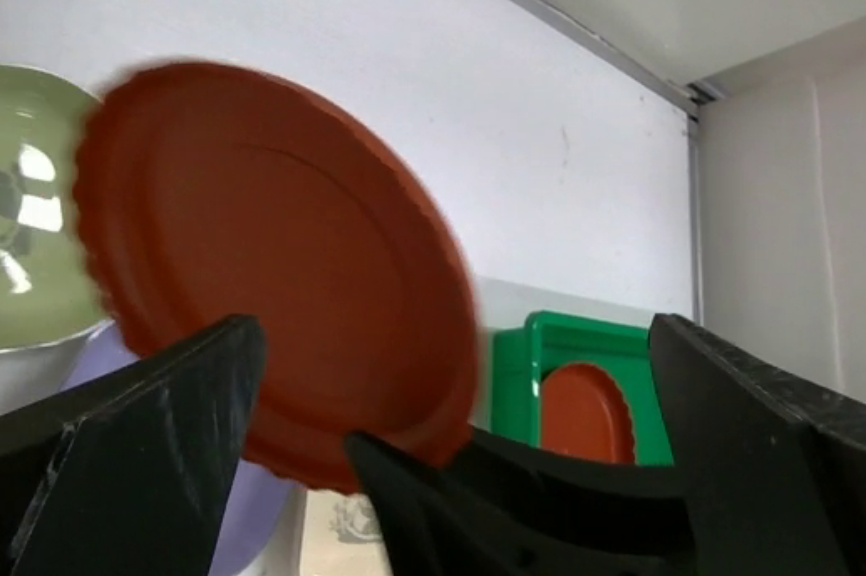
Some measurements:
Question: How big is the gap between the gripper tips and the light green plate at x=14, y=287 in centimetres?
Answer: 30.6 centimeters

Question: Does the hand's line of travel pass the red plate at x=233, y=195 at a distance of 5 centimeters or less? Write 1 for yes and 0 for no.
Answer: 0

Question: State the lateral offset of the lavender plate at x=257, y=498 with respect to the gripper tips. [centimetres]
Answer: left: 13.0 centimeters

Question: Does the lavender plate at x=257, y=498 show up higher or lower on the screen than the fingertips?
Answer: lower

